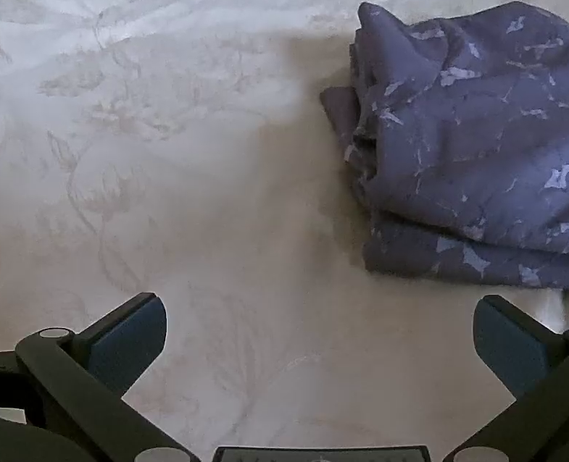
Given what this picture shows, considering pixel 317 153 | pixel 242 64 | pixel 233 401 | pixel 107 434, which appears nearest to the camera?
pixel 107 434

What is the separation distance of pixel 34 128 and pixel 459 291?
285 millimetres

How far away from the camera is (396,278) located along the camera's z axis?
0.867ft

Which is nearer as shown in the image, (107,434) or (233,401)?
(107,434)

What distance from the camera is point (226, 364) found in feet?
0.748

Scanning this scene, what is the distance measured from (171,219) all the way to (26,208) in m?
0.088

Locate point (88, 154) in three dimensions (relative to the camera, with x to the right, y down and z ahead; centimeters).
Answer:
(-12.2, -4.5, 32.0)

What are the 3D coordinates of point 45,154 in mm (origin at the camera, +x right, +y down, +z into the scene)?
(-152, -46, 320)

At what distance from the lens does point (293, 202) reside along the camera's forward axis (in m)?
0.298

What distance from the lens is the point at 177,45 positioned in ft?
1.398

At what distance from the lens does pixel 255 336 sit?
9.41 inches

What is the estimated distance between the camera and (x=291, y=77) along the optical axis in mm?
396

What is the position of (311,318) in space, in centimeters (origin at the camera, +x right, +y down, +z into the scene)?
(1.2, 4.0, 24.7)

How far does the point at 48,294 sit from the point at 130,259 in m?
0.045

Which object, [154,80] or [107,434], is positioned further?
[154,80]

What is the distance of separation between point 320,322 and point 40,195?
6.94 inches

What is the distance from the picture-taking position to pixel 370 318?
248 mm

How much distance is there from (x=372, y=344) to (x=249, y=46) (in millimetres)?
285

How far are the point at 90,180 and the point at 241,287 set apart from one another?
117 millimetres

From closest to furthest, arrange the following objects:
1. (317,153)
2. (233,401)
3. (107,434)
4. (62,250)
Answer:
(107,434), (233,401), (62,250), (317,153)

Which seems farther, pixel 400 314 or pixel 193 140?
pixel 193 140

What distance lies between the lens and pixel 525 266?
25.4 cm

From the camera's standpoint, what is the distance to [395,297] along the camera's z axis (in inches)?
10.11
